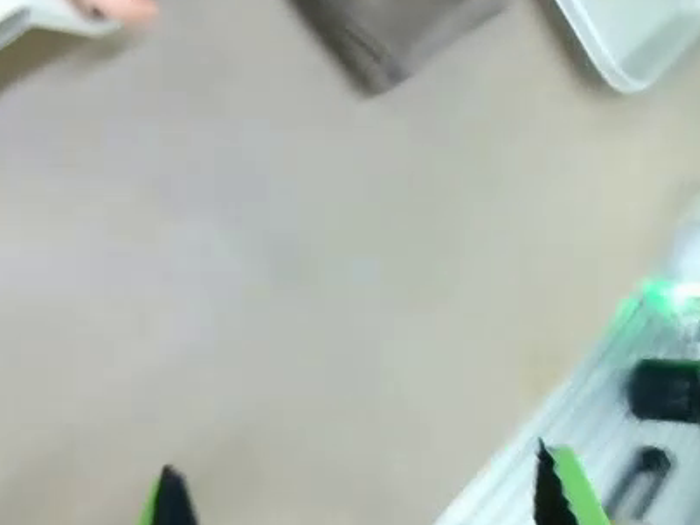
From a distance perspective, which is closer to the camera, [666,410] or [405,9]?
[405,9]

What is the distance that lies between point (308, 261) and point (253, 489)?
5.10 inches

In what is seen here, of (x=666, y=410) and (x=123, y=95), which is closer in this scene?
(x=123, y=95)

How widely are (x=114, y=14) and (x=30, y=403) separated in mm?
182

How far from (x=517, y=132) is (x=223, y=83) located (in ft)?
0.719

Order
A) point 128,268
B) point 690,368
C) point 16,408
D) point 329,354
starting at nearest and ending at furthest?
1. point 16,408
2. point 128,268
3. point 329,354
4. point 690,368

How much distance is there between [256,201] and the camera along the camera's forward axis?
33.5cm

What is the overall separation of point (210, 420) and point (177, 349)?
0.041 metres

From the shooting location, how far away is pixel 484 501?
57.7 centimetres

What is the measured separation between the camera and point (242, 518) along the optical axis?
1.030 feet

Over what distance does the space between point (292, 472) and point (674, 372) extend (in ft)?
1.792

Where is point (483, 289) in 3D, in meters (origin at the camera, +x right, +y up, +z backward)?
(0.089, -0.017, -0.412)

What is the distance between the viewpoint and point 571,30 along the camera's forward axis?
48.7 centimetres

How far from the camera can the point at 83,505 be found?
273mm

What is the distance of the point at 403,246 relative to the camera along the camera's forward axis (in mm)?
381

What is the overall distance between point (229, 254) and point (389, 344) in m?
0.113

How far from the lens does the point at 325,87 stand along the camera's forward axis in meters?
0.362

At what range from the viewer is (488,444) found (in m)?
0.405

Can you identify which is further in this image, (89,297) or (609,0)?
(609,0)

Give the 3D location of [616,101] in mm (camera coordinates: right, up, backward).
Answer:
(233, 146, -507)

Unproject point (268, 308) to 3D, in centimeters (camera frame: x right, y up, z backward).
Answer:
(-4.4, -2.4, -33.4)

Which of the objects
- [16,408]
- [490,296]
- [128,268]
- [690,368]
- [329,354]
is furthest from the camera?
[690,368]

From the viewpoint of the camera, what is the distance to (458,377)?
395mm
